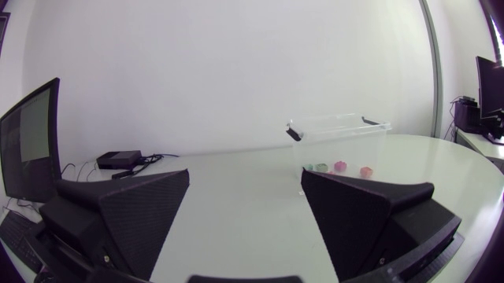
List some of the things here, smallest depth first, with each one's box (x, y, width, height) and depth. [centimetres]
- clear plastic bin: [287, 114, 104, 64]; 37.8 cm
- pink small object: [334, 161, 13, 11]; 40.5 cm
- pink small object: [360, 167, 13, 11]; 43.4 cm

